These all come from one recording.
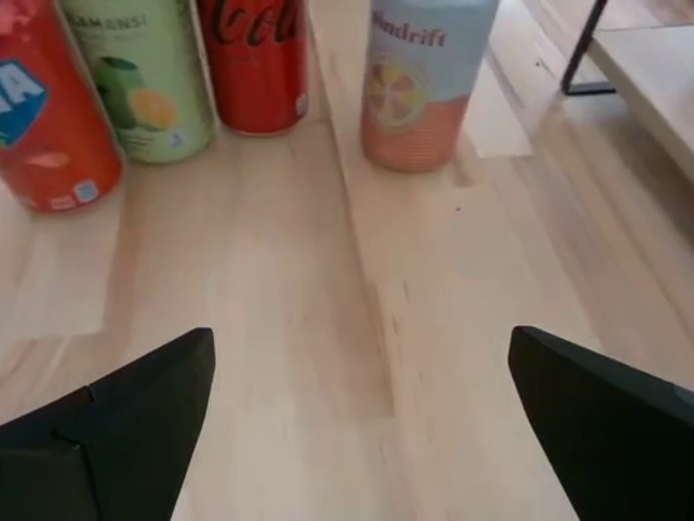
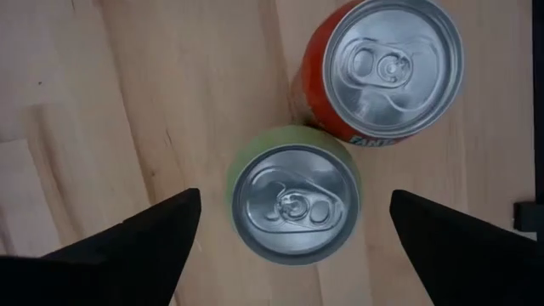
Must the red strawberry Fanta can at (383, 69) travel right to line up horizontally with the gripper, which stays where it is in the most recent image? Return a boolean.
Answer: false
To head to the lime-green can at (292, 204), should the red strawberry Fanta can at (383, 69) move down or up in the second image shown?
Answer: down
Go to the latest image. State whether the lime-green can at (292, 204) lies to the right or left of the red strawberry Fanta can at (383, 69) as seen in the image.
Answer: left
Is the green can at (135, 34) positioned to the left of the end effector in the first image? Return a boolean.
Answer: true
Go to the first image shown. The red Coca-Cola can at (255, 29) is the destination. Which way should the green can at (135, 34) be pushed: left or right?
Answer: right
